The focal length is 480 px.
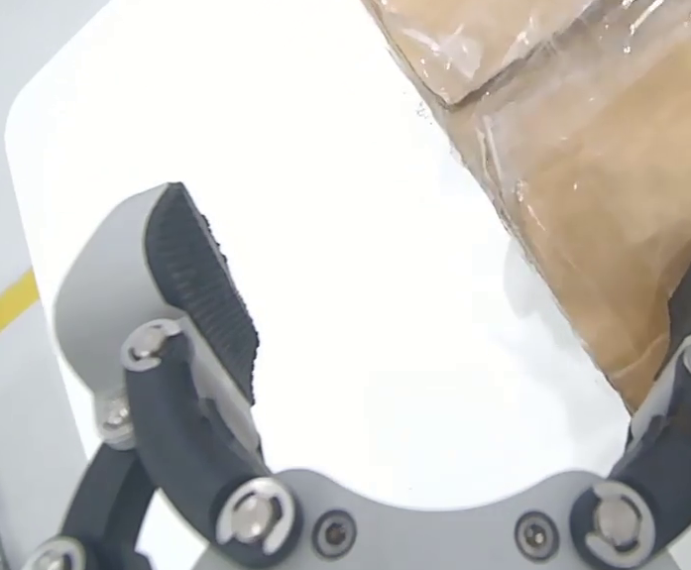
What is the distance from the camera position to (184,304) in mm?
98

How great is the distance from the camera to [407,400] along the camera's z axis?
0.31 metres

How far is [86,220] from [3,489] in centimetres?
157.6

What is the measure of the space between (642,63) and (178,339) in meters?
0.12

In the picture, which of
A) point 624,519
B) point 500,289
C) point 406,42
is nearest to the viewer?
point 624,519

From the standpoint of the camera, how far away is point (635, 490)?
6.3 centimetres

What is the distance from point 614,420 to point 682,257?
0.600 feet

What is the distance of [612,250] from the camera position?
0.11 metres

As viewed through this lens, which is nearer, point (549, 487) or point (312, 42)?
point (549, 487)

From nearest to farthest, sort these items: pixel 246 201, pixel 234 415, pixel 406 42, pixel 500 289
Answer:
pixel 234 415 → pixel 406 42 → pixel 500 289 → pixel 246 201

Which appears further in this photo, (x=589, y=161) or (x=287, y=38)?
(x=287, y=38)

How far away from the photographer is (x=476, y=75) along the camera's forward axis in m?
0.13

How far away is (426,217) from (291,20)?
7.53 inches

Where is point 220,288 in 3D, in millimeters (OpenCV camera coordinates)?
(-27, 0, 113)

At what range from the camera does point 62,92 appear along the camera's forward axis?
1.584 ft

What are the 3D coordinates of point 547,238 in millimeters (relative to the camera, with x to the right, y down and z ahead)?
(52, -11, 117)

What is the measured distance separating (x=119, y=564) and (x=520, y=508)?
2.35 inches

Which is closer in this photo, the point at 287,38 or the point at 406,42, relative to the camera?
the point at 406,42

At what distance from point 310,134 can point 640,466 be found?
1.039 feet

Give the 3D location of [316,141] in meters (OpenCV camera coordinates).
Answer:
(-0.022, -0.103, 0.341)

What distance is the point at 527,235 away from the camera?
12.0 centimetres

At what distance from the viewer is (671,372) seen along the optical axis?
75 mm

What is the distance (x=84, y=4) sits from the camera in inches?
57.11
